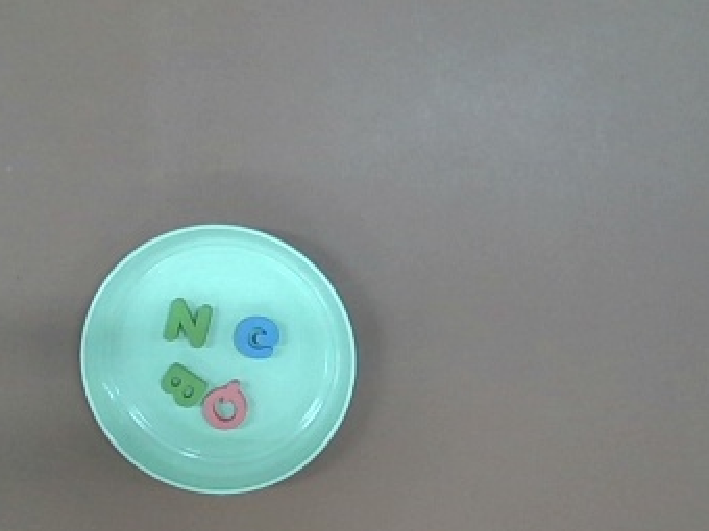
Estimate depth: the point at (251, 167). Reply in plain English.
It's 590 millimetres away.
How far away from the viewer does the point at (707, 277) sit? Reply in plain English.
601 millimetres, roughly.
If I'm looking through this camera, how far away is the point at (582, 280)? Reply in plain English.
Roughly 599 millimetres.
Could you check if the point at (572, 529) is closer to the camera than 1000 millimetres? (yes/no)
yes
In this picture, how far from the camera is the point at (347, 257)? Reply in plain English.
Roughly 596 millimetres from the viewpoint.
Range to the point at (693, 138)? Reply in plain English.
About 593 millimetres.
